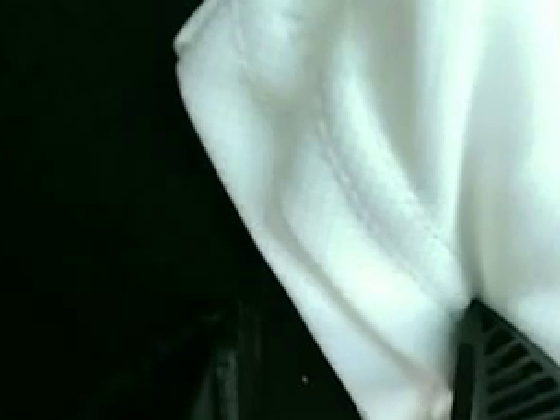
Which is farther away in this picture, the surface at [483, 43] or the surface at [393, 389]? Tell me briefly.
That's the surface at [393, 389].

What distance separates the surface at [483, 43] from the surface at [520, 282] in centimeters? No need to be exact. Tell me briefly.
Roughly 4 cm in a straight line.

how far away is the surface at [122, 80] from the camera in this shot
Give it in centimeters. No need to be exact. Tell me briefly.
I'd estimate 12 cm.

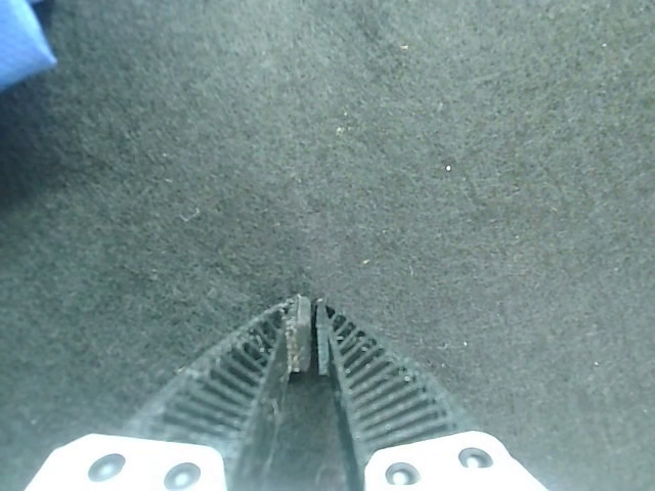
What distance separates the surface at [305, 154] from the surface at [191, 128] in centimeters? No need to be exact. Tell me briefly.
Roughly 3 cm in a straight line.

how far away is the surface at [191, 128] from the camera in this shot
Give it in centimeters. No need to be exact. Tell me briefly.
I'd estimate 12 cm.

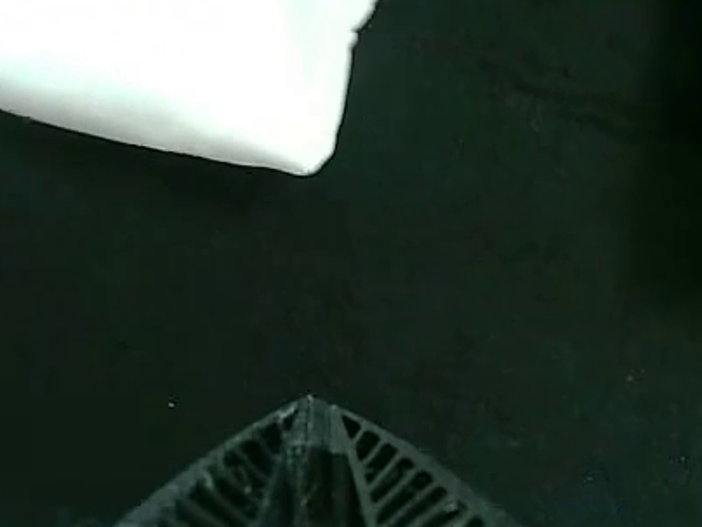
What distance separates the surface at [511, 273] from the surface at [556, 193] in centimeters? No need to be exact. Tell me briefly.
Roughly 3 cm in a straight line.

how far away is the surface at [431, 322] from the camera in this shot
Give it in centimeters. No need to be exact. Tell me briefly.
I'd estimate 25 cm.

